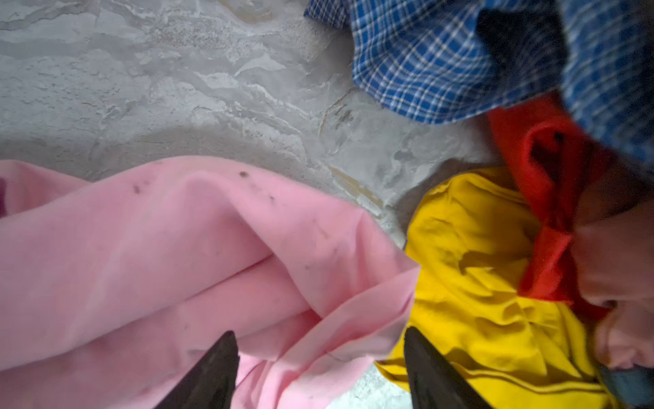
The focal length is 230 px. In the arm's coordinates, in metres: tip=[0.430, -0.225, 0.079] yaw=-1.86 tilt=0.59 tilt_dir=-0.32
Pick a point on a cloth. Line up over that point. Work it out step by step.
Cloth: at (448, 60)
Spot straight below the gripper: (318, 322)
Offset right in the picture ~ 0.050 m
Offset up in the picture ~ 0.102 m
Picture right, in the arm's axes = (cos(yaw), sin(yaw)) = (cos(-1.86), sin(-1.86)) = (-0.285, -0.958)
Picture up, in the arm's axes = (-sin(yaw), cos(yaw)) = (0.958, -0.285)
Move = offset right * picture right + offset up * picture up = 0.050 * (-0.285, -0.958) + 0.102 * (0.958, -0.285) = (0.083, -0.077) m
Target = tip + move = (0.430, -0.225) + (0.083, -0.077) = (0.513, -0.302) m
Length of the move = sqrt(0.083**2 + (-0.077)**2) = 0.113 m
Lined up before moving (within 0.02 m)? 0.113 >= 0.02, so no
